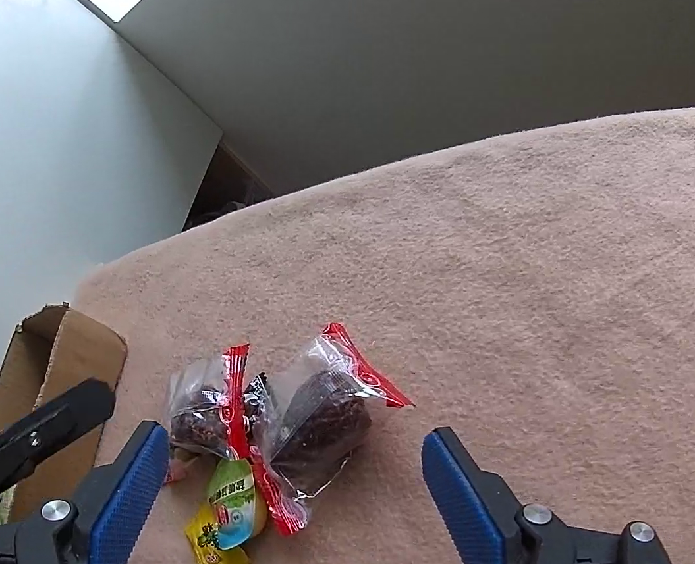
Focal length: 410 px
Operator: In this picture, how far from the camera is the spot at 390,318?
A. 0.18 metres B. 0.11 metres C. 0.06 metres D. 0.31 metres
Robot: A
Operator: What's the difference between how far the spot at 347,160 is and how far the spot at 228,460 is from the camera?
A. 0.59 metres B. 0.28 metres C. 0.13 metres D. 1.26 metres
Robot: A
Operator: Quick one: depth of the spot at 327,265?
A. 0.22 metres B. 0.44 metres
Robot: A
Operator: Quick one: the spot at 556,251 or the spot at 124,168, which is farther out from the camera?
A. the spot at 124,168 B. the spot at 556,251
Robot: A
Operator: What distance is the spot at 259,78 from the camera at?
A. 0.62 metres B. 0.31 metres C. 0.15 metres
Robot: A
